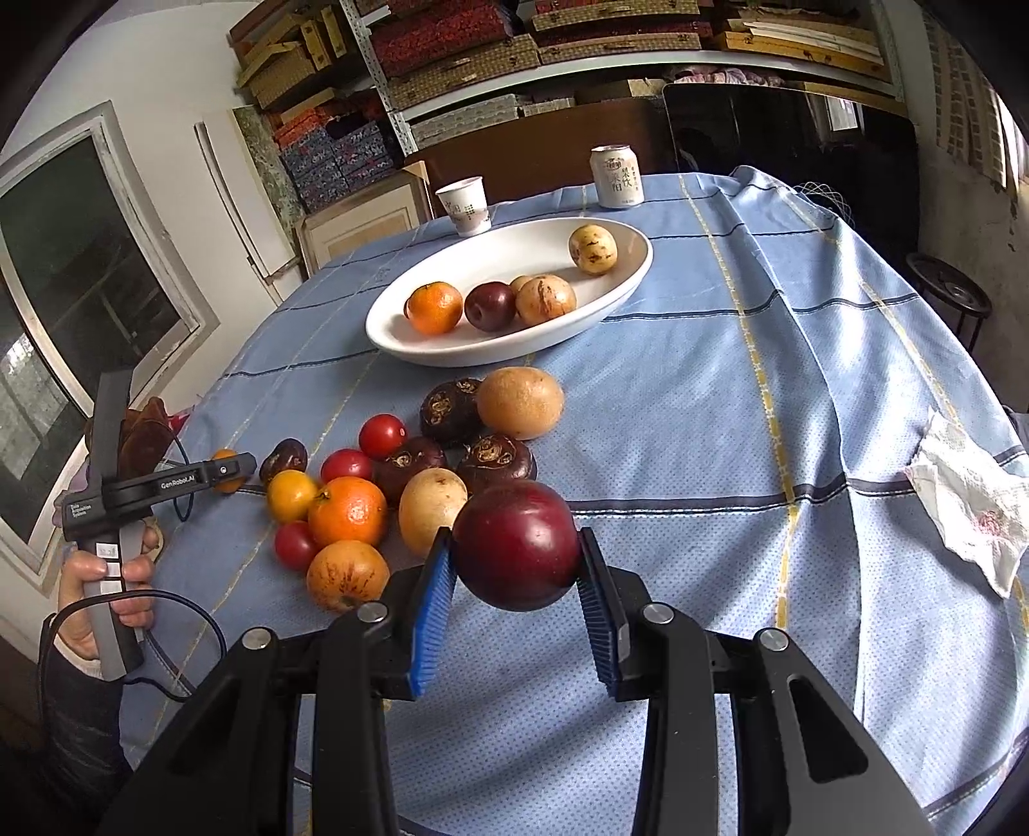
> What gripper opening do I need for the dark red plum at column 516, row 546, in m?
Roughly 0.035m.
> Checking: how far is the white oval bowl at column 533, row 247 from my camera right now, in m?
The white oval bowl at column 533, row 247 sits about 0.396m away.
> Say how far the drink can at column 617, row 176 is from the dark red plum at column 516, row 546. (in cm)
That's roughly 51.2cm.
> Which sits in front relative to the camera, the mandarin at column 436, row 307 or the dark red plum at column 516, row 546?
The dark red plum is nearer.
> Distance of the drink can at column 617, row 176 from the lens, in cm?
Close to 42.7cm.
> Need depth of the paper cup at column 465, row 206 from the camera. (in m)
0.505m or so.
